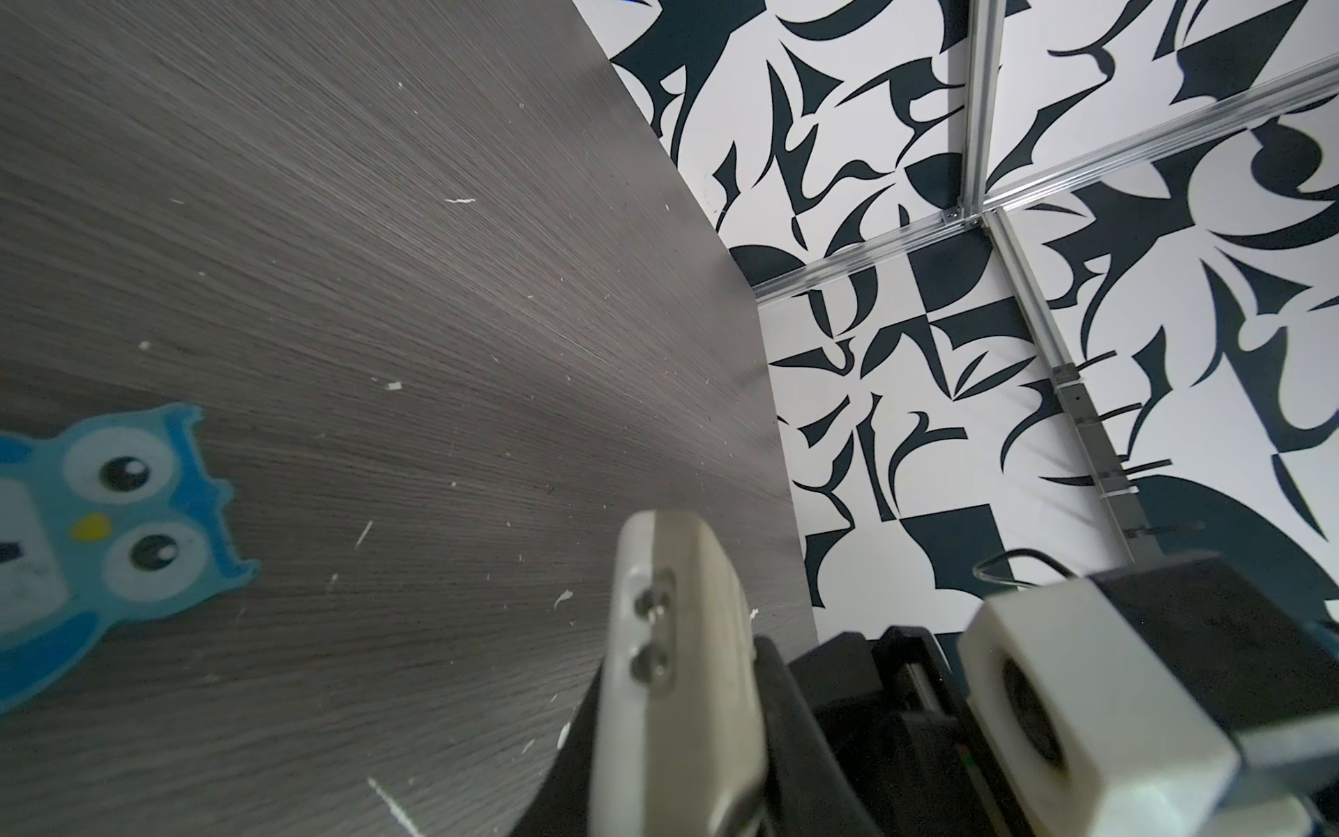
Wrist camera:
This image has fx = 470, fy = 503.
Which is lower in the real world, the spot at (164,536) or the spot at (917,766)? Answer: The one that's lower is the spot at (164,536).
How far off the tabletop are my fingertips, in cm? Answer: The tool tip's height over the tabletop is 13.4 centimeters.
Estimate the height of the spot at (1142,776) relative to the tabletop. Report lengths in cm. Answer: Relative to the tabletop, the height of the spot at (1142,776) is 20.3 centimeters.
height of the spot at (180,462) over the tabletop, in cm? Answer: Relative to the tabletop, the height of the spot at (180,462) is 1.7 centimeters.
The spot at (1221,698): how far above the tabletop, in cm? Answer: Relative to the tabletop, the height of the spot at (1221,698) is 21.7 centimeters.
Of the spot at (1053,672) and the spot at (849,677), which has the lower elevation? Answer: The one that's lower is the spot at (849,677).
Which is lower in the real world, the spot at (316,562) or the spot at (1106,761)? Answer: Of the spot at (316,562) and the spot at (1106,761), the spot at (316,562) is lower.
